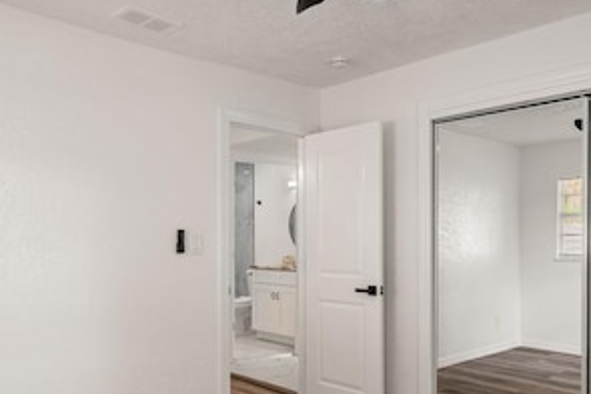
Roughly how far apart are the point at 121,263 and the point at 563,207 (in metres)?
2.66

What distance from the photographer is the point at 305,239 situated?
171 inches

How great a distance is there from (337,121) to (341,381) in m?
2.00

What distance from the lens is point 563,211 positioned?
3.21 m

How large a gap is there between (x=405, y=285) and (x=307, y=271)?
0.84 m

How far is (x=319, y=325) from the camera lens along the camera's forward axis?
418 cm

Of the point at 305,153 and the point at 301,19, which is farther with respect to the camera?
the point at 305,153

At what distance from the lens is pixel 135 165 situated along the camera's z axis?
3.48 meters

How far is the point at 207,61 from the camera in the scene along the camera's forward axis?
3.86 meters

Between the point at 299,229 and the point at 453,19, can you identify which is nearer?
the point at 453,19

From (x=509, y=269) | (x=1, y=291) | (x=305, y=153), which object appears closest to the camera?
(x=1, y=291)

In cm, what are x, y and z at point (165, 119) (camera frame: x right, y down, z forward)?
(-80, -47, 365)

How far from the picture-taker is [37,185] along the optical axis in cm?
310

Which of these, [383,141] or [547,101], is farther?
[383,141]

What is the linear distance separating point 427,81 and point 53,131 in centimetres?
233

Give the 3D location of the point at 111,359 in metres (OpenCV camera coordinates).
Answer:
(-1.08, 0.97, 3.28)

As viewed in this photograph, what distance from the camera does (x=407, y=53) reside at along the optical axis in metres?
3.68

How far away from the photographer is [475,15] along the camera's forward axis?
10.1 ft

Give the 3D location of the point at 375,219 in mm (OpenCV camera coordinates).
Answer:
(567, 165, 3818)

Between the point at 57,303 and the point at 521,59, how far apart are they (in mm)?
2995

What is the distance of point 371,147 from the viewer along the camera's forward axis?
3.90 m

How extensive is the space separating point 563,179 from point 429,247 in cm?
94

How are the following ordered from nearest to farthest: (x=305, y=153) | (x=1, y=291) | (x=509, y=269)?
(x=1, y=291) < (x=509, y=269) < (x=305, y=153)
